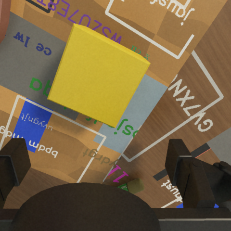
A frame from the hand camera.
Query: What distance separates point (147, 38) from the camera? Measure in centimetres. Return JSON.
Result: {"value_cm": 13.0}
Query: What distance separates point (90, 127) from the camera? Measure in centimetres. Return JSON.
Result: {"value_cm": 15.9}
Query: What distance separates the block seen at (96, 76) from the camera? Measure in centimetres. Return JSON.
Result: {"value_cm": 9.8}
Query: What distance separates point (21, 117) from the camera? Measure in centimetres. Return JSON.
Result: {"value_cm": 15.5}
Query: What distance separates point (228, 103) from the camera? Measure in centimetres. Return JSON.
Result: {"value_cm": 15.0}
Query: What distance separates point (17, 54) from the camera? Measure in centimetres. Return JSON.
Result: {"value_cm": 13.4}
